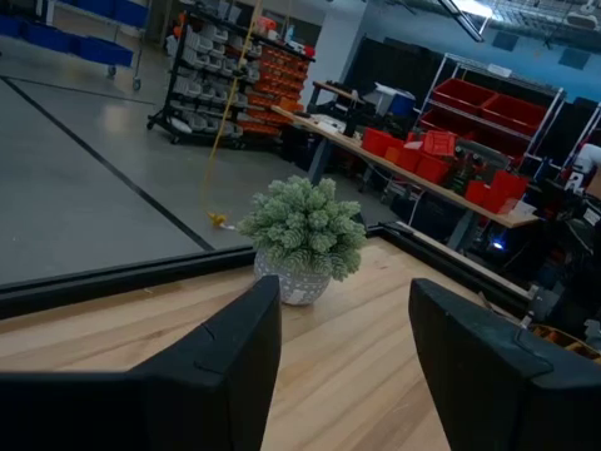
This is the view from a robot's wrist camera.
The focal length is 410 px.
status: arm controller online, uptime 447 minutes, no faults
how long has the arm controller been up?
the arm controller has been up for 447 minutes.
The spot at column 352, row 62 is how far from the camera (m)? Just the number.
5.20
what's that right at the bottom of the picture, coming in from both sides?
those are the black fingers of the gripper.
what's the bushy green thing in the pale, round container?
it's a small potted plant, maybe an artificial one.
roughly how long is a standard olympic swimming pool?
50 metres
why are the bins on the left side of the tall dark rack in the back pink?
they're not pink, they're grey
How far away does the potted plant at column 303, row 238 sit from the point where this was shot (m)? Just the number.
0.43
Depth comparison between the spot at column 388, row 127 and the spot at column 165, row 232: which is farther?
spot at column 388, row 127
